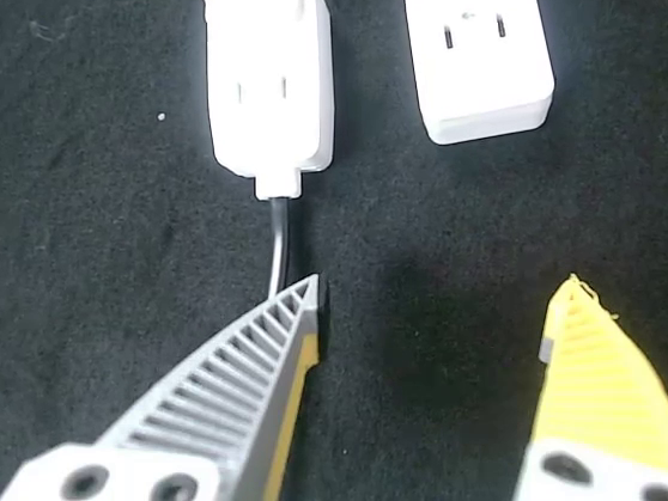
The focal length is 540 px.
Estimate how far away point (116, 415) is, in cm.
15.0
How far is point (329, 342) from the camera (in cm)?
14.3
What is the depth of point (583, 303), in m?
0.114
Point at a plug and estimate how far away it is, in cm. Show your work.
Location: (485, 81)
Opposite edges: (411, 41), (540, 18)
Size in the image = √((540 − 411)² + (41 − 18)²) = 131 px
Actual size ≈ 2.9 cm
Depth = focal length × actual size ÷ size in the image = 540 × 2.9 ÷ 131 = 12.0 cm
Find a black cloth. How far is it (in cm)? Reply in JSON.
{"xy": [126, 246], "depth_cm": 15.7}
